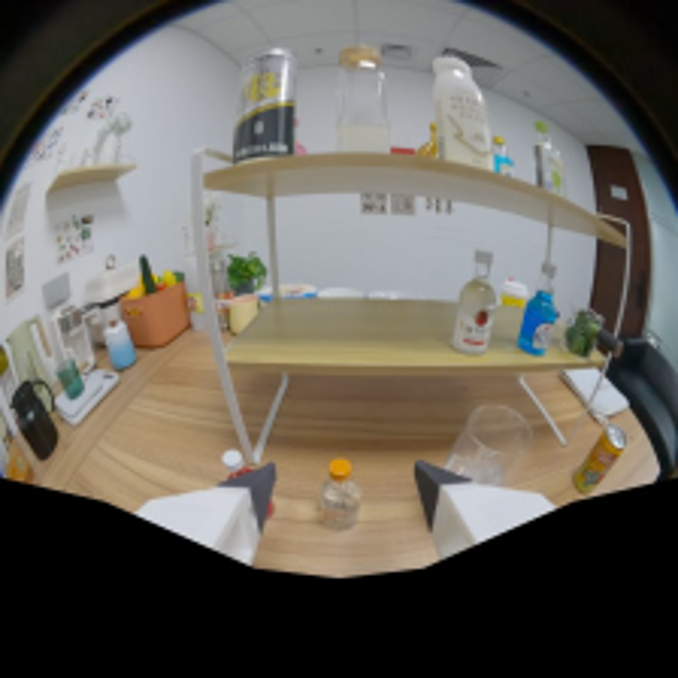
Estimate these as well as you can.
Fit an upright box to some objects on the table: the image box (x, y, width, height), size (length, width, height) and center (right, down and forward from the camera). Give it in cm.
1. small bottle with orange cap: [318, 457, 42, 73]; [3.5, 2.5, 10.0]; [0.0, 15.2, 20.7] cm

